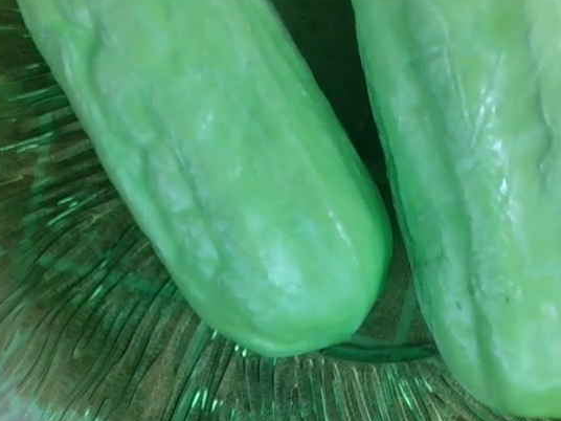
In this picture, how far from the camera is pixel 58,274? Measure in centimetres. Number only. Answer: 23.7
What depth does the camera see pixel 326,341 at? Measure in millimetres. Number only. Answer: 200
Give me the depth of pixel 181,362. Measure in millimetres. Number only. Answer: 239
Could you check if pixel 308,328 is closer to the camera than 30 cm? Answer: yep
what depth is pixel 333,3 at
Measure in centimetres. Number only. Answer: 22.4
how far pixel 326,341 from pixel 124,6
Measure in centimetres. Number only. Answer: 7.9
